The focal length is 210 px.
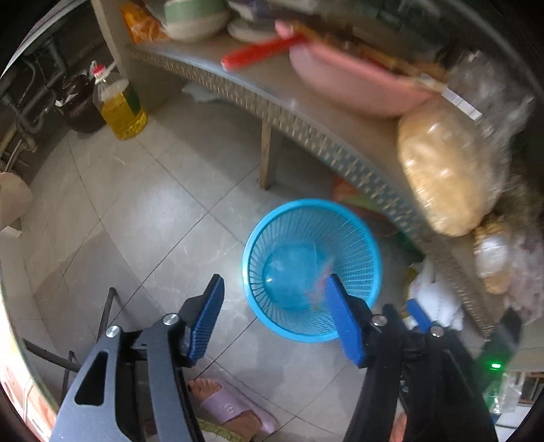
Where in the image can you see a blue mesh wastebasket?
(360, 238)

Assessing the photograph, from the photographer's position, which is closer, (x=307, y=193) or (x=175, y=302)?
(x=175, y=302)

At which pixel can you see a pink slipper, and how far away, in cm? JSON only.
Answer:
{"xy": [224, 404], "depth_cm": 37.2}

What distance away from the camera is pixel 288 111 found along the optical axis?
25.9 centimetres

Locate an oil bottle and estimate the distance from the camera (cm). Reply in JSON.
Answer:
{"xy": [119, 105], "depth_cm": 50.2}

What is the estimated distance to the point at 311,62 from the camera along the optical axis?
205 millimetres

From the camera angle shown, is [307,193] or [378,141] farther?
[307,193]

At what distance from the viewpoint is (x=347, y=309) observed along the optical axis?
0.09 meters

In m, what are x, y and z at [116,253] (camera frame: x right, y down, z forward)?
(-0.479, 0.074, 0.513)

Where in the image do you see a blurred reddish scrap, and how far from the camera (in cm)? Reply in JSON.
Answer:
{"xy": [319, 284], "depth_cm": 48.5}

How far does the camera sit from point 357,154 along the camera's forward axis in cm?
23.7

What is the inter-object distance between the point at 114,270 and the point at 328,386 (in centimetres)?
71.8

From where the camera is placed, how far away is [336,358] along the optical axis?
480 mm

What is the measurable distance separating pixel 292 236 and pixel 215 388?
44.1cm

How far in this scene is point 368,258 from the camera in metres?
0.37

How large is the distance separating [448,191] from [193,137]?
72.7 centimetres

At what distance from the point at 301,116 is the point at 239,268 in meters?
0.40

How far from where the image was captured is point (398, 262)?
22.39 inches

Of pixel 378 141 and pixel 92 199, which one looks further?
pixel 92 199

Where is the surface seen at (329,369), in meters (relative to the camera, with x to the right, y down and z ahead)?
(0.163, 0.391, 0.469)

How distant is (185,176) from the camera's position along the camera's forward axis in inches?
23.66
